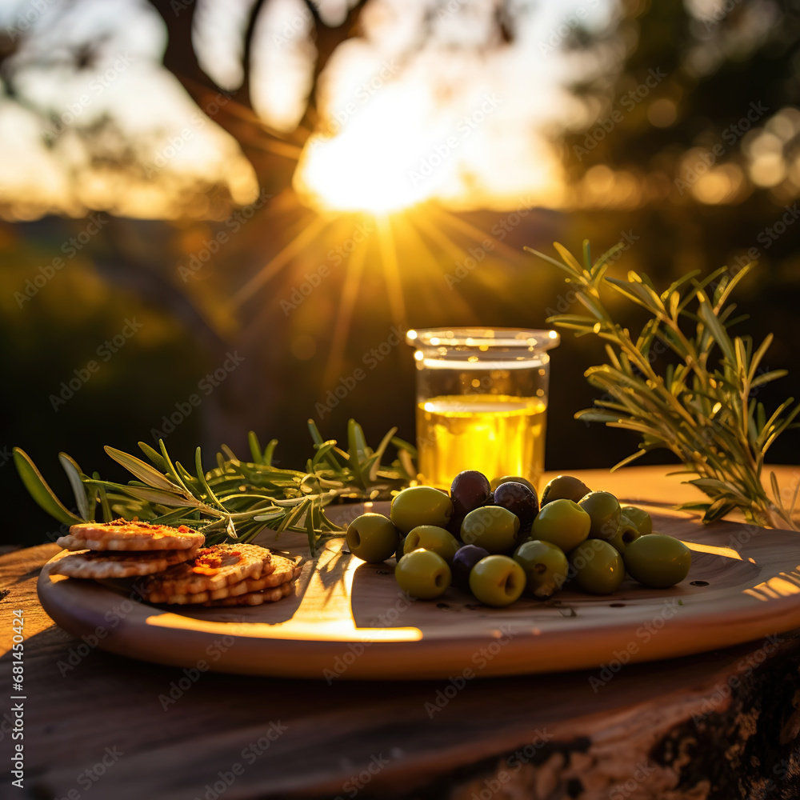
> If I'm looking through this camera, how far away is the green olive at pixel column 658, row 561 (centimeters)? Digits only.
35.9
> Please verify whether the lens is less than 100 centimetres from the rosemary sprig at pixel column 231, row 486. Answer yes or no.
Yes.
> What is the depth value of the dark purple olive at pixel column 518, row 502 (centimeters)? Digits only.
38.2
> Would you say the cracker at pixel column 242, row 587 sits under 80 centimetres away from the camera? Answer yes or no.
Yes.
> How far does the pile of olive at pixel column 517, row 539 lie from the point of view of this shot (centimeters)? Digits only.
37.3
